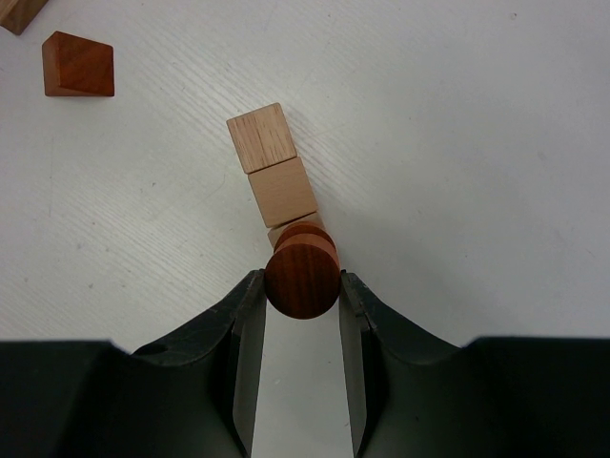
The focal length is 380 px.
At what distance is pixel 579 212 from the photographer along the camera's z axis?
231 millimetres

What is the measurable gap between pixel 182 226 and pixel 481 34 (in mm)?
212

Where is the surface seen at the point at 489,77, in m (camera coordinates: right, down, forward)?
(0.112, -0.090, 0.223)

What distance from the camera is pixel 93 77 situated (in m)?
0.212

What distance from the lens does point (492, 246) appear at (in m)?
0.231

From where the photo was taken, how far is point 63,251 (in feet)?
0.743

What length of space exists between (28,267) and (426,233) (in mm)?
245

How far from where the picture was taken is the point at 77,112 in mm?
220

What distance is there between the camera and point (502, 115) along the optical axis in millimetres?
225

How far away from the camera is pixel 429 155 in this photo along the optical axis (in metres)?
0.226

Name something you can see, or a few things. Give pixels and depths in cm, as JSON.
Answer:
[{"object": "reddish-brown cylinder", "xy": [302, 267], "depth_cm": 13.9}, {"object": "red-brown block", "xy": [78, 65], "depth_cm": 20.6}]

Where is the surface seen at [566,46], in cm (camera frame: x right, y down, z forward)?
(15.9, -10.8, 22.2)

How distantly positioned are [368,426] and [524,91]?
8.87 inches

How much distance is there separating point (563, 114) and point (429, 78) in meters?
0.086

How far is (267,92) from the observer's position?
22.1 centimetres
